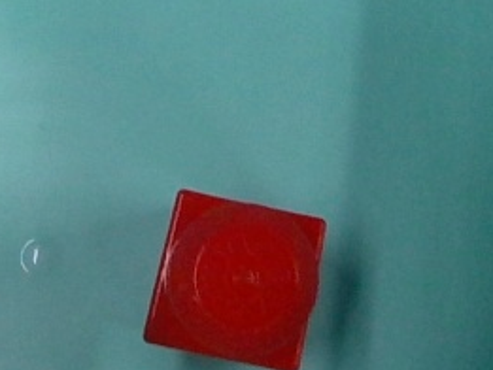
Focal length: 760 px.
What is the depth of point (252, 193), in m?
0.181
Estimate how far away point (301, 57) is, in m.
0.189
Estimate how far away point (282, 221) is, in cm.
14.0
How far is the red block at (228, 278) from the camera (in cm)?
14.0
